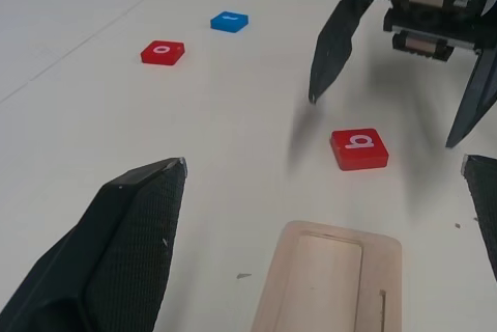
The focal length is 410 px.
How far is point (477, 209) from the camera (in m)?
0.099
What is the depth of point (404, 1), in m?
0.224
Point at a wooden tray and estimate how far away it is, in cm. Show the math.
Location: (328, 314)
Edge pixels: (260, 300), (401, 300)
Apparent span = 401 - 260 = 141 px
Physical span ≈ 6.5 cm
Depth = focal length · physical span / apparent span = 410 · 6.5 / 141 = 18.9 cm
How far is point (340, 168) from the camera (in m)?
0.269
